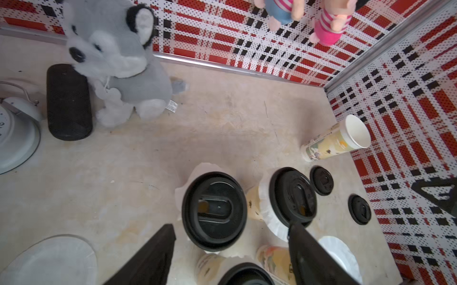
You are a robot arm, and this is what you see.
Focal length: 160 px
In a photo editor, should I drag the cup left or right to bring it horizontally closer to the black lid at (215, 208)? Left
With the least rotation, the arm should get the cup off the edge of the image. Should the camera yaw left or right? Left
If the photo is revealed on screen with a downward wipe, which of the cup or the black lid shows up first? The cup
If the image is revealed gradually from the bottom up, which of the black lid or the cup appears first? The black lid
In the OpenGL convention, where the camera looks down the negative z axis, which object has a z value nearer to zero, the cup or the black lid? The black lid
